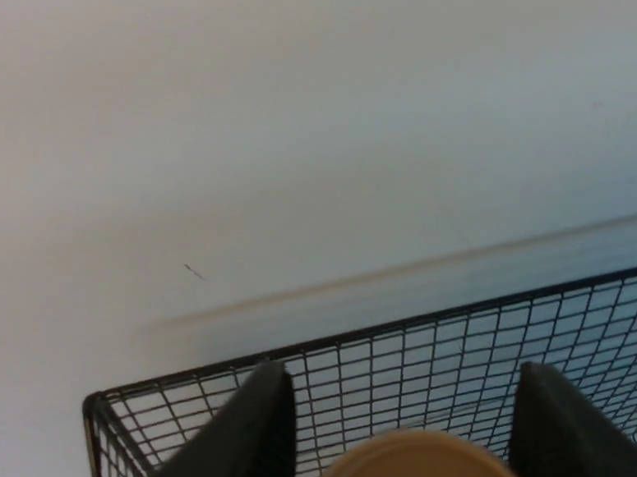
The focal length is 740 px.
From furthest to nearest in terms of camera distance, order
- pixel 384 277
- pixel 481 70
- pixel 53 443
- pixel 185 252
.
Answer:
pixel 53 443 > pixel 384 277 > pixel 185 252 > pixel 481 70

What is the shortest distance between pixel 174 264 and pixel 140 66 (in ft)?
0.336

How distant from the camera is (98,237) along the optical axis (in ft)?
0.956

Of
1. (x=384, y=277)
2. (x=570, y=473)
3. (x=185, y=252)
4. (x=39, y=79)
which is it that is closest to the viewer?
(x=570, y=473)

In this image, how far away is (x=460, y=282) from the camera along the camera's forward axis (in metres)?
0.374

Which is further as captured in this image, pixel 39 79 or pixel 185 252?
pixel 185 252

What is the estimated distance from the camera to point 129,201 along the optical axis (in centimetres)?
28.0

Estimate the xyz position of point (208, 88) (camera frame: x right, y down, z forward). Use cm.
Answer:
(-3.6, -4.9, 24.6)

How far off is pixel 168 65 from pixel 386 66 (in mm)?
72

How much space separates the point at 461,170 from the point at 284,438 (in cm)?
21.7

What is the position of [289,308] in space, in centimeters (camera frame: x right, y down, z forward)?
(-1.4, 3.4, 35.9)

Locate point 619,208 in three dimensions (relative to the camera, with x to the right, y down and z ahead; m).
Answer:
(0.148, -0.015, 0.353)

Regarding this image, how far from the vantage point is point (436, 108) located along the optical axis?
273mm

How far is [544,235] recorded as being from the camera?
358 millimetres

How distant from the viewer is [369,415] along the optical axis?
433mm

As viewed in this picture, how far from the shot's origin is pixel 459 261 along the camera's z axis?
359 mm

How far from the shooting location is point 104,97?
24.2 cm

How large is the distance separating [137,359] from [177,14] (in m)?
0.192

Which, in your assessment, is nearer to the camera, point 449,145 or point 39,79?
point 39,79

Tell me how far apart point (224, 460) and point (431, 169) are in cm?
22.8

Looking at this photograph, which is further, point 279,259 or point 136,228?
point 279,259

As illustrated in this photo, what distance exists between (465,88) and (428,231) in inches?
3.32

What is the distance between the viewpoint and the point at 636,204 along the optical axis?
1.164 ft
